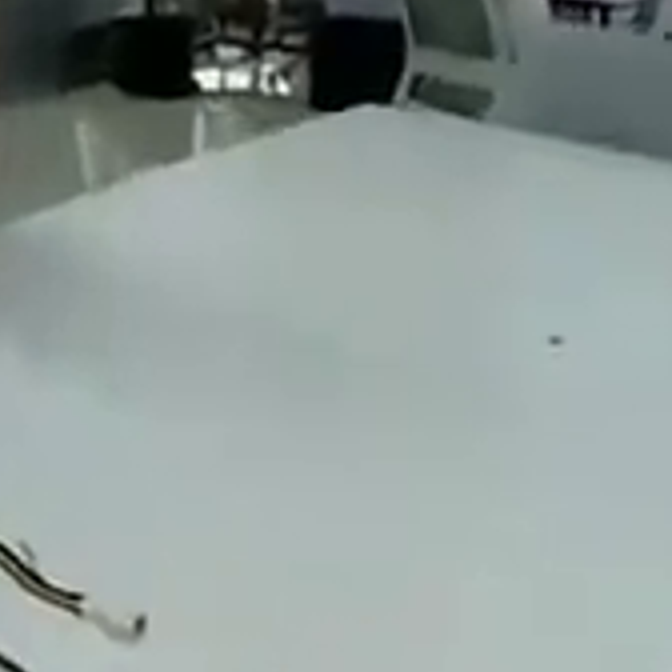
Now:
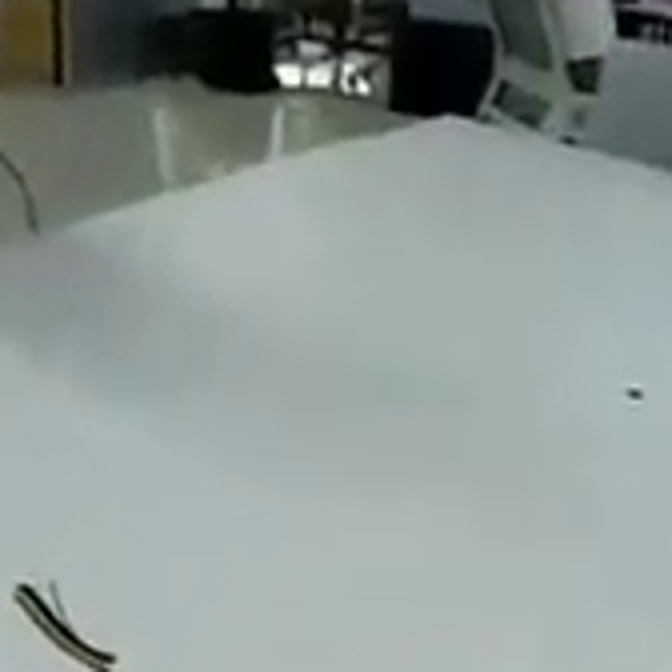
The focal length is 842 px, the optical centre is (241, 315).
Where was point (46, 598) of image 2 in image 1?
[17, 551]
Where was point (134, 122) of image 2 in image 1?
[56, 131]
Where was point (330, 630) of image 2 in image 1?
[281, 559]
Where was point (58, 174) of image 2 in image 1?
out of view
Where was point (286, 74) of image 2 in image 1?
[204, 77]
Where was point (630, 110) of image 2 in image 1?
[552, 90]
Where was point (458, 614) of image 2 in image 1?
[399, 538]
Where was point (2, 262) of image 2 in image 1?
out of view
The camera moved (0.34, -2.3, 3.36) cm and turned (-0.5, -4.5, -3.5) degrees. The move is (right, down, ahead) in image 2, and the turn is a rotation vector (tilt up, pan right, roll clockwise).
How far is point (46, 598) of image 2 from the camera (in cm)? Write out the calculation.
Match in image 1: (17, 551)
Lens distortion: too large to triangulate
Depth ~ 34.9 cm
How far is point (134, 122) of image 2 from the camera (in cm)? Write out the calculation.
Match in image 1: (56, 131)
Lens distortion: small
Without the rotation = (56, 131) rotated by (0.5, 4.5, 3.5) degrees = (136, 117)
Shift in y = 117 - 122 = -5 px, too small to triangulate
Depth ~ 427.2 cm
